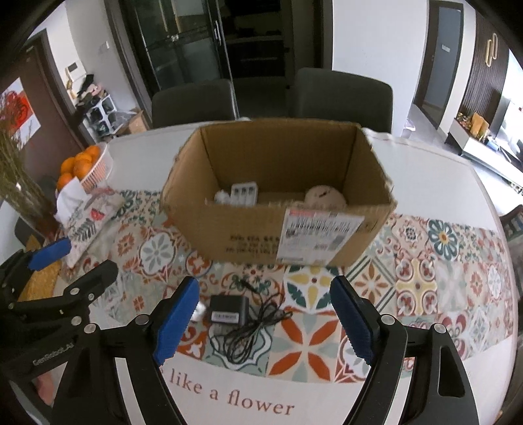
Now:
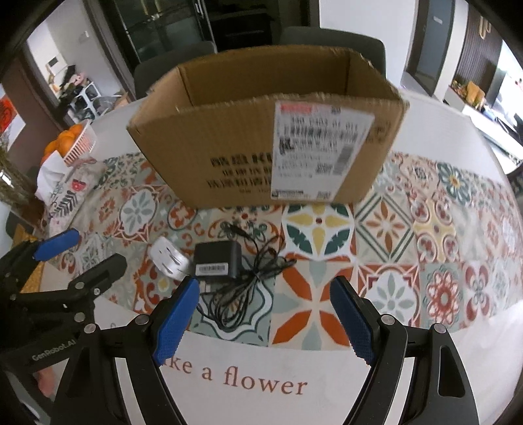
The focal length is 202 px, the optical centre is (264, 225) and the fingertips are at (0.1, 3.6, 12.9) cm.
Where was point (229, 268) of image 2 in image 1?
[240, 317]
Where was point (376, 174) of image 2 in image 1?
[365, 247]
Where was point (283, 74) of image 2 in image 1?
[294, 144]
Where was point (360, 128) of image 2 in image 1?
[352, 225]
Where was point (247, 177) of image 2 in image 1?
[258, 248]
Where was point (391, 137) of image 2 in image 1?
[378, 228]
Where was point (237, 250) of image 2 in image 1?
[246, 304]
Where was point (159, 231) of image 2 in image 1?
[177, 275]
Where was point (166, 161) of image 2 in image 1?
[190, 230]
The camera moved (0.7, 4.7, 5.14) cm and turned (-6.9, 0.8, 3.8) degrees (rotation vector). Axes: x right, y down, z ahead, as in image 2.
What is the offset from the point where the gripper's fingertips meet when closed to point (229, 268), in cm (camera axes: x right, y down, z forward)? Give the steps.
In image 1: (240, 317)
Lens distortion: too large to triangulate
Estimated depth ≈ 19.4 cm
Right of the camera = (x - centre x) × depth / focal length = (229 - 264) × 19.4 / 202 = -3.4 cm
Down from the camera = (y - centre y) × depth / focal length = (268 - 225) × 19.4 / 202 = 4.1 cm
From the fingertips = (right, down, depth) - fingertips = (-3.4, 4.1, 19.4) - (0.1, 3.6, 12.9) = (-3.5, 0.5, 6.5) cm
Between the fingers? no
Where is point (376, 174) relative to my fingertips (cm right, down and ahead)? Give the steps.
In image 1: (365, 247)
Lens distortion: too large to triangulate
Estimated depth ≈ 18.2 cm
Right of the camera ≈ 11.6 cm
Down from the camera ≈ -5.3 cm
From the fingertips = (right, down, depth) - fingertips = (11.6, -5.3, 18.2) - (0.1, 3.6, 12.9) = (11.5, -8.9, 5.3) cm
Between the fingers? no
